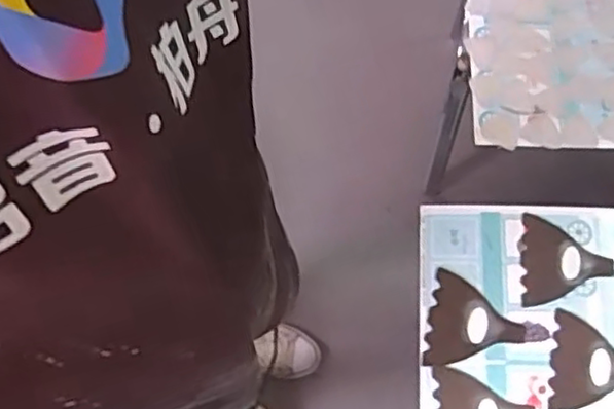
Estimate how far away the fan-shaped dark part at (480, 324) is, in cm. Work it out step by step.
Edges: (423, 336), (549, 336)
Physical size ≈ 17.5 cm
Size in pixels = 549 − 423 = 126 px
Focal length ≈ 690 px
Depth = focal length × physical size ÷ size in pixels = 690 × 17.5 ÷ 126 = 95.8 cm
